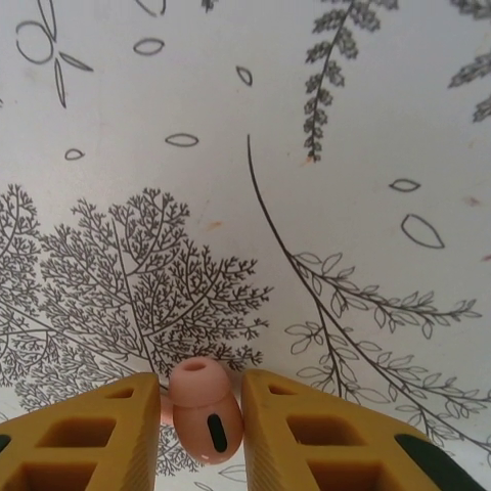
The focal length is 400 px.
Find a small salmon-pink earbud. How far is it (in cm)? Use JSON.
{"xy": [208, 419], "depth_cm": 8.5}
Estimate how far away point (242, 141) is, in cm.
6.8
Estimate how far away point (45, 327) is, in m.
0.10
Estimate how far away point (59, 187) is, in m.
0.08
